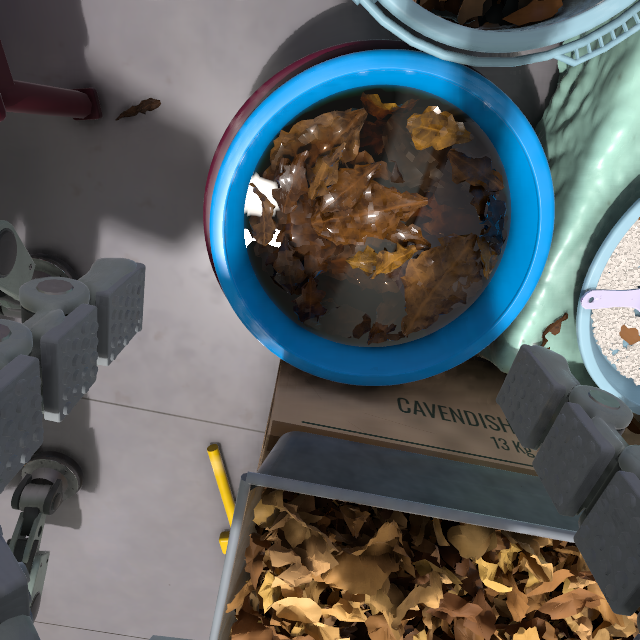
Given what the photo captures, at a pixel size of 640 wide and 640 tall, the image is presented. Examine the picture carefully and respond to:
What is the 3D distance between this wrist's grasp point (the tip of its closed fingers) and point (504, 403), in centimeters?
6.0

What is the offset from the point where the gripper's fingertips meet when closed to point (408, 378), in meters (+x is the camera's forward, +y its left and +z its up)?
(0.362, -0.091, -0.058)

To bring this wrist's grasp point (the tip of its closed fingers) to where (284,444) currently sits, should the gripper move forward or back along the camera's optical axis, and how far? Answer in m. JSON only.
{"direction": "forward", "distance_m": 0.258}

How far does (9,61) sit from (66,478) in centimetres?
59.7

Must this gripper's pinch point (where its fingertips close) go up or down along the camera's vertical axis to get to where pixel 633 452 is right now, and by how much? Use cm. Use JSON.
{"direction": "down", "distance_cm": 2.5}

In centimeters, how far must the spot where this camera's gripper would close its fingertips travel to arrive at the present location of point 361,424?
35.6

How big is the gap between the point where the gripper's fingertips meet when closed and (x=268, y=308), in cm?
36.9

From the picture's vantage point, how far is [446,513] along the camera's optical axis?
35.3cm

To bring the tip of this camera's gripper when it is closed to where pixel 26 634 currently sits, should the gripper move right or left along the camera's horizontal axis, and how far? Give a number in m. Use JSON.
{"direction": "left", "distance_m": 0.038}

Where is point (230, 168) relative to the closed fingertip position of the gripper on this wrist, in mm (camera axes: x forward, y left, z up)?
(269, 82, 138)

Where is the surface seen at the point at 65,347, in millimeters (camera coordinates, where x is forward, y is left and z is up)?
(100, 54, -6)

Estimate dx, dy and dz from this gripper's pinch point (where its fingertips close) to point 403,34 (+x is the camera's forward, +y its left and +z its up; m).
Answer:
(0.173, -0.053, 0.198)

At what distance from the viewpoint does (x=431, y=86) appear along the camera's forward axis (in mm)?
411

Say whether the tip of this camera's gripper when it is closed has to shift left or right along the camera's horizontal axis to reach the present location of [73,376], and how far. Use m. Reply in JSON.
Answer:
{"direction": "left", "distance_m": 0.060}

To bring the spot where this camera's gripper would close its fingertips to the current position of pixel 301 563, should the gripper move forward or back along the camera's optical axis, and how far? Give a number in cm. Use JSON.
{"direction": "forward", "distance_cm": 20.8}

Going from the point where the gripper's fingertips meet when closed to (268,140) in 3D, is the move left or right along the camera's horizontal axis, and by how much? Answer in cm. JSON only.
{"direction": "left", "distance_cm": 5.1}

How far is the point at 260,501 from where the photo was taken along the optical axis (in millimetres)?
396

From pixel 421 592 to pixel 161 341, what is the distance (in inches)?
18.42

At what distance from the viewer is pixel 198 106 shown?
0.540 m

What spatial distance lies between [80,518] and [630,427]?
2.980 ft
